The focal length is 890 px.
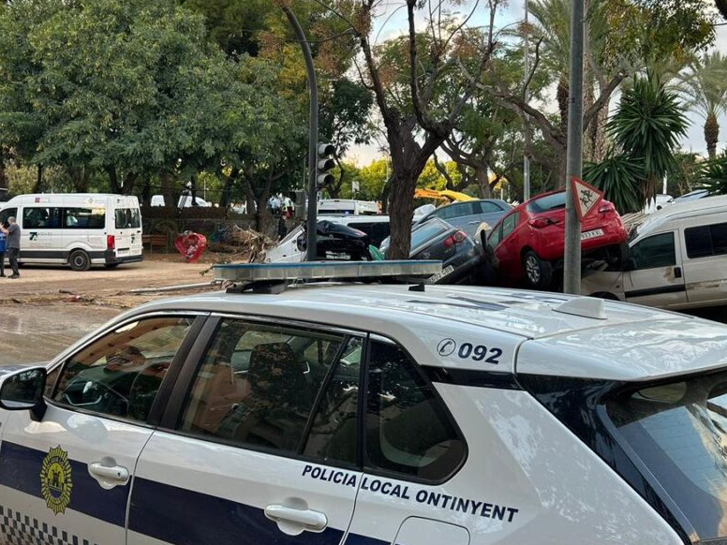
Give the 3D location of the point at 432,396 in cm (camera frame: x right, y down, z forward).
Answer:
(19, 34, 244)

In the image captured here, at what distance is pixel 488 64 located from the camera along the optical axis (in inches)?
803

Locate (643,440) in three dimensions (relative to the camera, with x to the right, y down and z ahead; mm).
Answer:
(679, 409, 2188)

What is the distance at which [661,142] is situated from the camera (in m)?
23.2

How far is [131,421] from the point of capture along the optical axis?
128 inches

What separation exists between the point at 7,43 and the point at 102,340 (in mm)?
32356

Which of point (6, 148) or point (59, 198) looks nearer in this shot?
point (59, 198)

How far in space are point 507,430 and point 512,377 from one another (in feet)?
0.45

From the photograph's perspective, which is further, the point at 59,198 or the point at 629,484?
the point at 59,198

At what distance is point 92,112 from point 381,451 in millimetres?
31658

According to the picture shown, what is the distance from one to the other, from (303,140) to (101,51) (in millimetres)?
8664

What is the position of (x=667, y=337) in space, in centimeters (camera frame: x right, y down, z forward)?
(87, 19, 258)

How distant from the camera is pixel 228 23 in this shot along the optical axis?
133 ft

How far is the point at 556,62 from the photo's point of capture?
101ft

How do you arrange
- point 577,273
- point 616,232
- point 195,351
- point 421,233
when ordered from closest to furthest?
1. point 195,351
2. point 577,273
3. point 616,232
4. point 421,233

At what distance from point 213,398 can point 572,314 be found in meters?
1.24

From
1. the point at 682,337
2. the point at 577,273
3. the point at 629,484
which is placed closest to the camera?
the point at 629,484

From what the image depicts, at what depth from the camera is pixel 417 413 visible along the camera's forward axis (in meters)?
2.47

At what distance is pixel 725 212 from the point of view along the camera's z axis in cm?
1422

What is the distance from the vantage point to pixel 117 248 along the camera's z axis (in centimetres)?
2873

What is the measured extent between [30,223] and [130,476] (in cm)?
2728

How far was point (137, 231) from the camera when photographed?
30.1m

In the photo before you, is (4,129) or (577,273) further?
(4,129)
